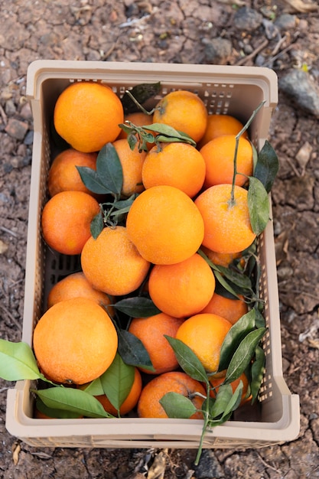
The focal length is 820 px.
Tell me the distance from the viewpoint to the pile of oranges. Roughly is fine. Measured from the camera, the pile of oranges is 81 centimeters away.
Estimate the distance from the camera to the orange seen at x=75, y=341. Roughly is fine. Along the camera's viewing axis, the orange seen at x=75, y=341 is 81 centimeters out.
closest to cam between the beige plastic crate seen at x=55, y=265 and point x=63, y=348? Checking the beige plastic crate seen at x=55, y=265 against point x=63, y=348, the one with less depth is point x=63, y=348.
